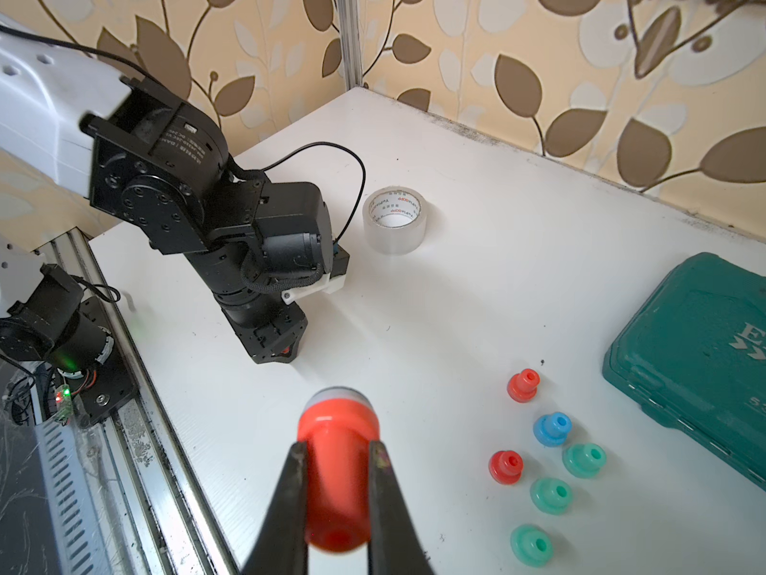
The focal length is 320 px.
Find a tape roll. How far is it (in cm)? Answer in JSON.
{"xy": [395, 210], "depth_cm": 53.4}
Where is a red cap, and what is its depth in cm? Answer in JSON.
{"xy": [523, 384], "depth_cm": 33.6}
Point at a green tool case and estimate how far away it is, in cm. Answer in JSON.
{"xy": [695, 358], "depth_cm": 30.4}
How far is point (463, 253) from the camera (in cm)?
48.1
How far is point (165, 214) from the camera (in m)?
0.207
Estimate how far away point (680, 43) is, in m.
0.408
